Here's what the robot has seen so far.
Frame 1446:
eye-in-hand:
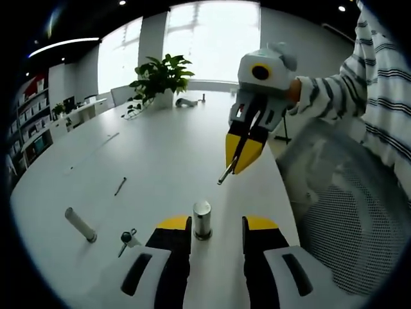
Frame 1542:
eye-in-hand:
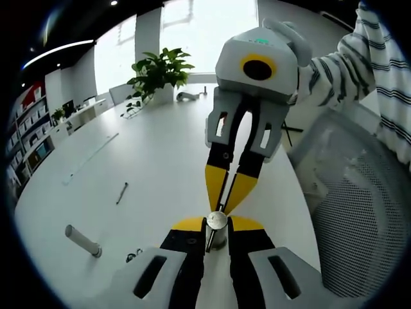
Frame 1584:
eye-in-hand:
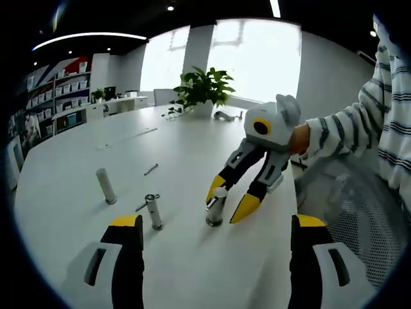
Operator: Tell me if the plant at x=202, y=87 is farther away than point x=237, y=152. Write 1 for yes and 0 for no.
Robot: 1
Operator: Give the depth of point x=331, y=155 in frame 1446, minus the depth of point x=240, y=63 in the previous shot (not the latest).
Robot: 11.9 cm
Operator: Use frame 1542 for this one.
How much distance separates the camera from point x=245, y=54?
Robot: 7.6 cm
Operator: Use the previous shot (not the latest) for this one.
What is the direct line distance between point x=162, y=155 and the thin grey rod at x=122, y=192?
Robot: 13.3 cm
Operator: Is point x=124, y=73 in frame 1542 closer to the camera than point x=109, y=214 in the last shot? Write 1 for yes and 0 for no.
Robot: 0
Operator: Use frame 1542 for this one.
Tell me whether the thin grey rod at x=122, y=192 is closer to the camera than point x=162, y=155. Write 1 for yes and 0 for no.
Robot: 1
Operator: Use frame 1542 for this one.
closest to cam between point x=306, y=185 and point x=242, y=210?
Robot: point x=242, y=210
